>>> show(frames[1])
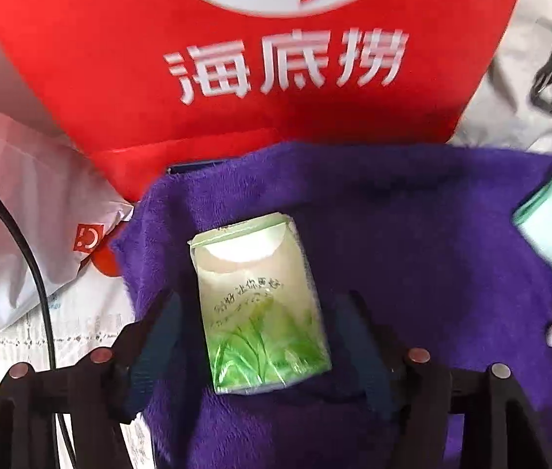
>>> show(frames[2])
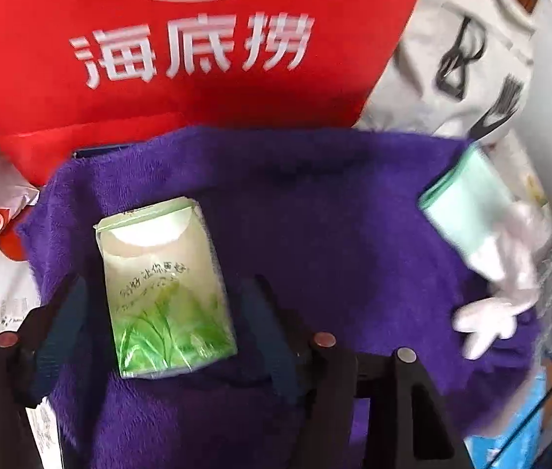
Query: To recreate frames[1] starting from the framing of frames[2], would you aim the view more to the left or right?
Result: left
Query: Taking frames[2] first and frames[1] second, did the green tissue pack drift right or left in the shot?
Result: right
